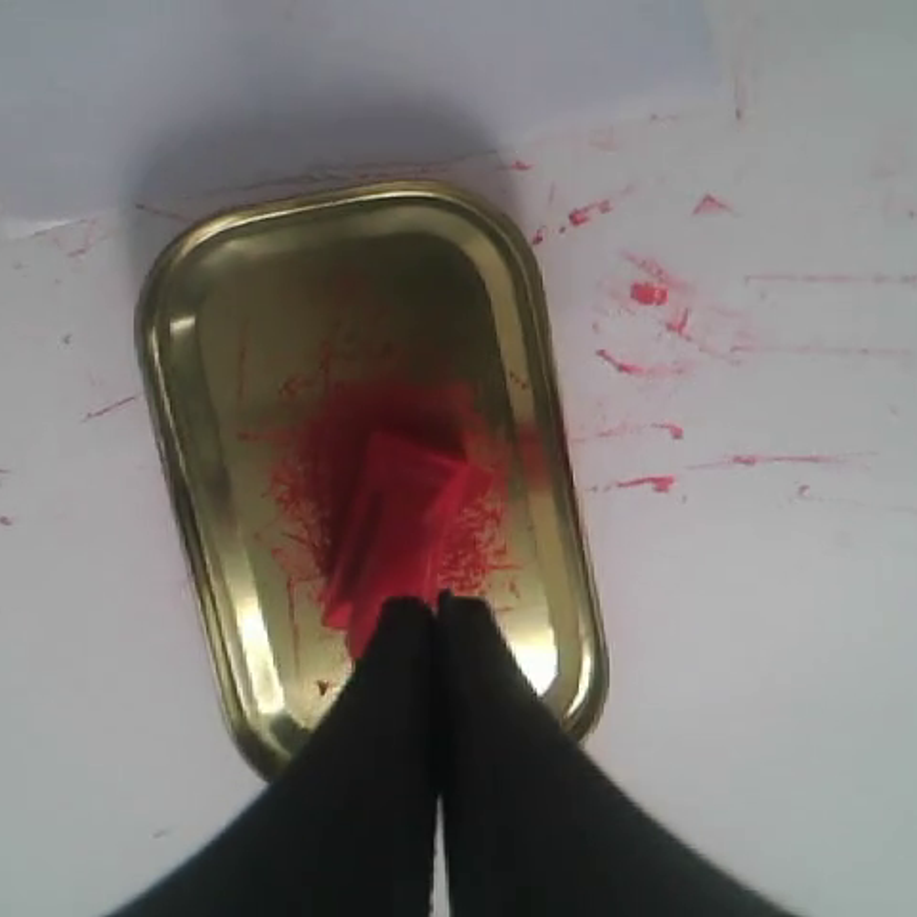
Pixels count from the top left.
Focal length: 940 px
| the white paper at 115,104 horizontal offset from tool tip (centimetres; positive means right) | -6.6 |
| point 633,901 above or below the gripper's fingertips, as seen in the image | below |
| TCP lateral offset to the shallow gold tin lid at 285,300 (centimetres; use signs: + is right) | -3.1 |
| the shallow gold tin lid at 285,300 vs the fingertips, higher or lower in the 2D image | higher |
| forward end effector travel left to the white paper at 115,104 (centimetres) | 11.0 |
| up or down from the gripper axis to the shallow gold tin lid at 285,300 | up |
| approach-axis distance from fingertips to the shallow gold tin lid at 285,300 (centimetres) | 9.9 |
